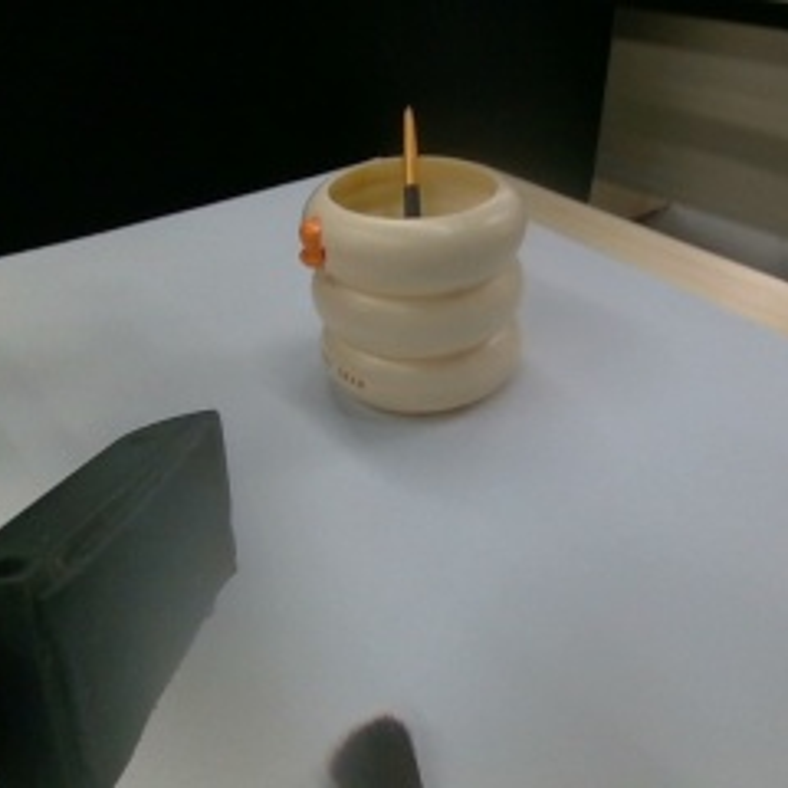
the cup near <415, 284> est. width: 4 inches
